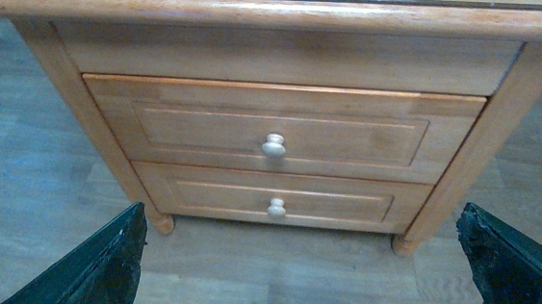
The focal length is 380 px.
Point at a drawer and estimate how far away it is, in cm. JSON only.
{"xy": [210, 192], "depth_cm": 51.4}
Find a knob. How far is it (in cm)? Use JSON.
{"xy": [272, 147], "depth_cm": 38.2}
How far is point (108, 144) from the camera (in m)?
0.439
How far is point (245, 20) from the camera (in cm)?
27.4
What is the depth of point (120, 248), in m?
0.083
